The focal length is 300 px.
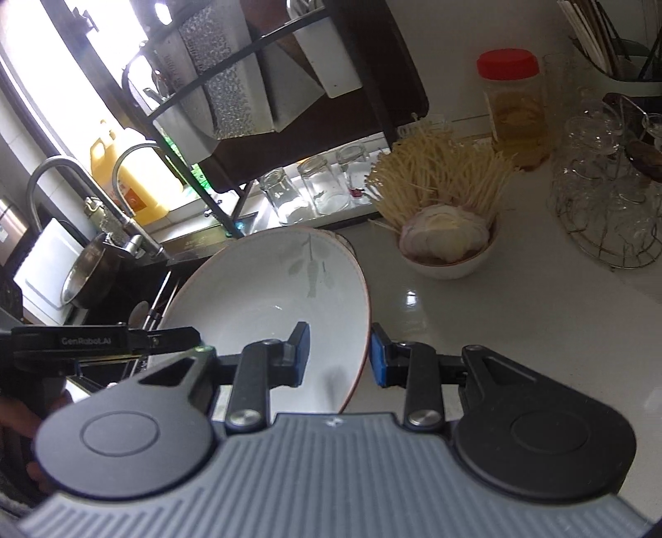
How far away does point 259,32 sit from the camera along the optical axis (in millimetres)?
268

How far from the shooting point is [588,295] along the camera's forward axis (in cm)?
23.9

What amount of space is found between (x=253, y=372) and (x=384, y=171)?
279 millimetres

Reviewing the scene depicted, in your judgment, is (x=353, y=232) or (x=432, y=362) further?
(x=353, y=232)

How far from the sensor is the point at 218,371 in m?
0.085

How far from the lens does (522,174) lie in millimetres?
381

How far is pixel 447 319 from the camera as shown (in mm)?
303

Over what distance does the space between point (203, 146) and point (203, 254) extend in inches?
11.47

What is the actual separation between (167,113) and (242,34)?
151 millimetres

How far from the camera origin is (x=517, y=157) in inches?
14.98

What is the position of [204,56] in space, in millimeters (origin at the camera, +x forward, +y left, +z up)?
(279, 153, 231)

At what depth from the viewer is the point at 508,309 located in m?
0.278

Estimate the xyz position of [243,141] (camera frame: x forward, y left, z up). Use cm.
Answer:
(44.5, 14.5, 17.8)

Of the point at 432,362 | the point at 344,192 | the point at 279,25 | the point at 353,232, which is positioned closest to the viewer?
the point at 432,362

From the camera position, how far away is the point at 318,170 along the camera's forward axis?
18.14 inches

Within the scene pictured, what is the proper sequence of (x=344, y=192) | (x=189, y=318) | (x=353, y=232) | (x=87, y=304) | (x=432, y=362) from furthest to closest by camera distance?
(x=87, y=304) → (x=344, y=192) → (x=353, y=232) → (x=189, y=318) → (x=432, y=362)

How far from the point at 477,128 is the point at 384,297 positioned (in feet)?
1.126

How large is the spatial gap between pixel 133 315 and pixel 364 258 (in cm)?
88.8

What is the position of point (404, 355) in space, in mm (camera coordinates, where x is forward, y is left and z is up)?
(96, -23, -33)

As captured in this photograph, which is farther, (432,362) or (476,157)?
(476,157)

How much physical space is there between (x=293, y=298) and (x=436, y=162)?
0.682 feet

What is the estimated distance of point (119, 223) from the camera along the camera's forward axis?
0.650 meters

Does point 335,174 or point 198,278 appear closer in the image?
point 198,278
